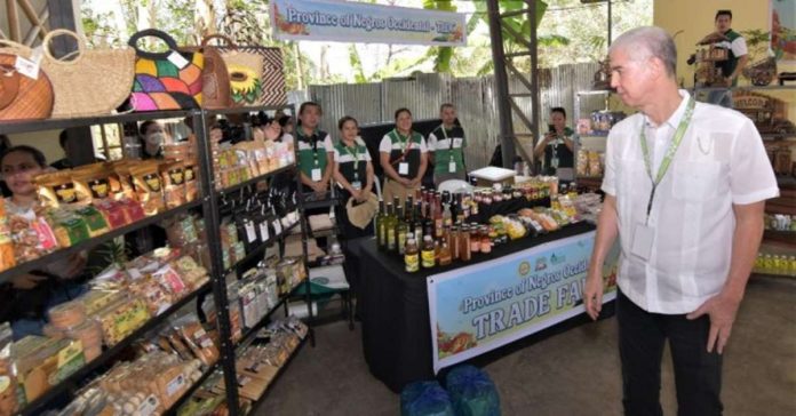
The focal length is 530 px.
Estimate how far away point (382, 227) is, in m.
3.322
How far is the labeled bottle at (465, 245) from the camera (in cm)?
313.5
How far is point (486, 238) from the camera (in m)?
3.245
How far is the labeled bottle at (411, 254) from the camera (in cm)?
294.7
